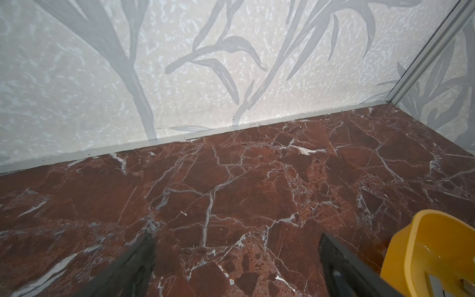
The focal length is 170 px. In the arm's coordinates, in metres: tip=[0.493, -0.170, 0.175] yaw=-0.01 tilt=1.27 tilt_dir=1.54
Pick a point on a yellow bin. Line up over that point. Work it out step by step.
Yellow bin: at (433, 246)
Spot straight below the gripper: (225, 293)
Error right in the picture ~ 0.316 m
Error up in the picture ~ 0.049 m
Picture right, in the arm's axes = (cos(yaw), sin(yaw)) = (cos(-0.01), sin(-0.01)) = (1.000, -0.010)
Picture up, in the arm's axes = (-sin(yaw), cos(yaw)) = (0.010, 1.000)
Move = error right * picture right + error up * picture up = 0.316 * (1.000, -0.010) + 0.049 * (0.010, 1.000) = (0.316, 0.046) m
New position = tip + move = (0.493, -0.170) + (0.316, 0.046) = (0.809, -0.124) m
Length of the move = sqrt(0.316**2 + 0.046**2) = 0.319 m
Lined up to begin with (within 0.02 m)? 0.319 >= 0.02, so no
